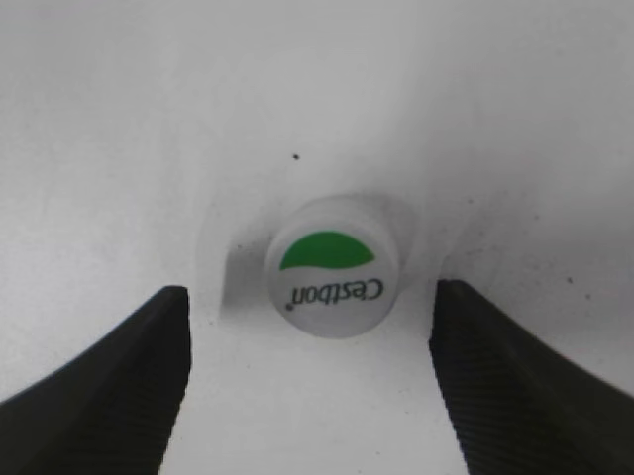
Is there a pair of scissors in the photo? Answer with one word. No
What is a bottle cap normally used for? It is used to close a bottle so the liquid inside doesn't spill.
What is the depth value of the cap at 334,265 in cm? 11
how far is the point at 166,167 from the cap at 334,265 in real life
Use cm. 5
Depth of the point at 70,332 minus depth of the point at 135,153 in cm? 2
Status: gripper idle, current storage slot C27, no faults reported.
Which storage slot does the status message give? The storage slot is C27.
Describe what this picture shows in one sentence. A round white cap with a green shape and the word Cestbon on it, seen upside down, sits on a pale, speckled surface between two dark gripper fingers.
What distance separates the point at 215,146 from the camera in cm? 11
